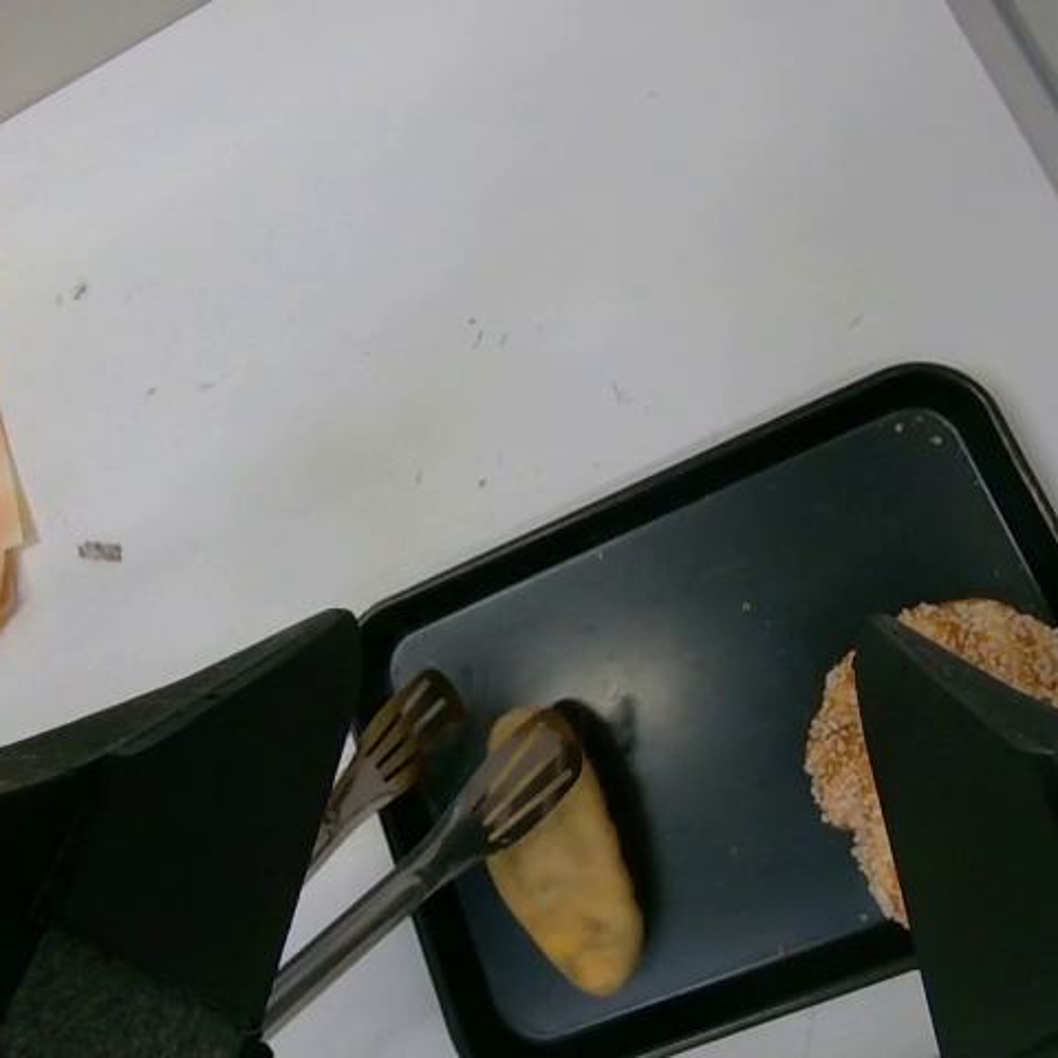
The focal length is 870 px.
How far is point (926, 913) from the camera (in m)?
0.109
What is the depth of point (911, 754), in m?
0.115
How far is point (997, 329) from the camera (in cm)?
40.8
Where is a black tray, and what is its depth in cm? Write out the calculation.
Location: (688, 607)
Endpoints: (626, 489), (858, 987)
Size in pixels = √((858 − 626)² + (987 − 489)²) = 549 px
Actual size ≈ 24.0 cm
Distance = focal length × actual size ÷ size in pixels = 870 × 24.0 ÷ 549 = 38.0 cm
